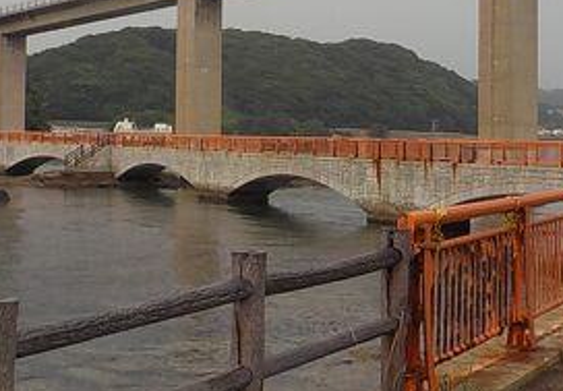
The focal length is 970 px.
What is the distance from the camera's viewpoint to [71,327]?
12.8 ft

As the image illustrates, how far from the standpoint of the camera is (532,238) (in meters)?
7.63

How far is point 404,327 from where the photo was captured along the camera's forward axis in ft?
18.3

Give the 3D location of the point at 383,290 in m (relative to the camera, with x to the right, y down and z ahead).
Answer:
(0.58, 0.53, 5.56)

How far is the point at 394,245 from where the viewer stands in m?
5.52

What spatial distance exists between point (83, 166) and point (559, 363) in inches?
1996

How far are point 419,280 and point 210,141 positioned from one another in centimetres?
4035

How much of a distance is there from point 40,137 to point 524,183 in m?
39.1

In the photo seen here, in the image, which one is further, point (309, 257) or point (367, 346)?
point (309, 257)

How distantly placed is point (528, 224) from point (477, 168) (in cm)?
2367

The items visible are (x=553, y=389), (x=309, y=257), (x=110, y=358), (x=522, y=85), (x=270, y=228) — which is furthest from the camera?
(x=522, y=85)

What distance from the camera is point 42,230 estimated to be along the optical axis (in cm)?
3213

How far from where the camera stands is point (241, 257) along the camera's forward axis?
4.68 meters

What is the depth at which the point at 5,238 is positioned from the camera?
29.5 m

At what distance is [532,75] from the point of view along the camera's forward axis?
44.0 metres

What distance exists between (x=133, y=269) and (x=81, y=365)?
1014 centimetres

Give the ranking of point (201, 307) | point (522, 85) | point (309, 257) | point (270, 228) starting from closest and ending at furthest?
1. point (201, 307)
2. point (309, 257)
3. point (270, 228)
4. point (522, 85)

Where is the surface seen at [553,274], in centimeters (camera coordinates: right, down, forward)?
(225, 64, 808)

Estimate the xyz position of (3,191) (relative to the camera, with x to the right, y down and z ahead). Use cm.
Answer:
(-1343, -25, 4744)

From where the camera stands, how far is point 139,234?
31355 millimetres

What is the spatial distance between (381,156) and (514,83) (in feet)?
37.6

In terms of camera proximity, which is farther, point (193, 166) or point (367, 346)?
point (193, 166)

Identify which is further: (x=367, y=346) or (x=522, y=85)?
(x=522, y=85)
